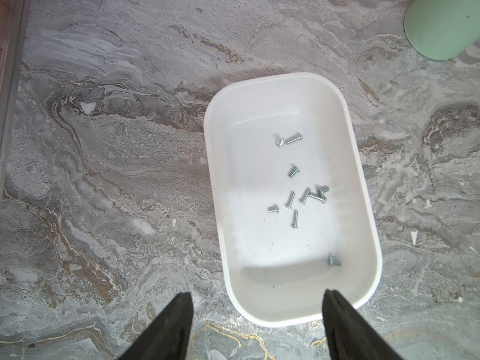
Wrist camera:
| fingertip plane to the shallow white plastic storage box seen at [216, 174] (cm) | 13.1 |
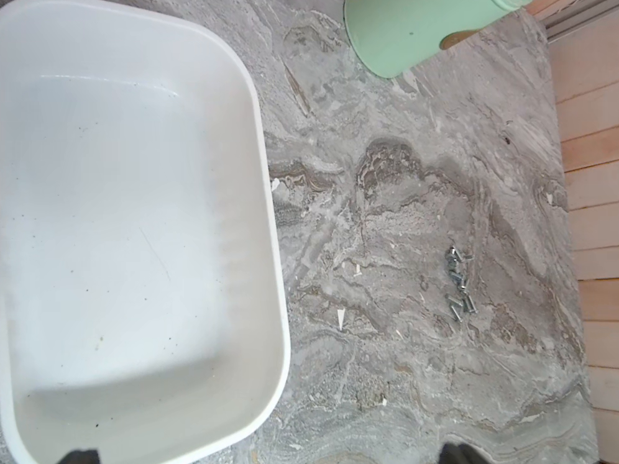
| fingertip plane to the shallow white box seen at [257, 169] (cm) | 20.5 |
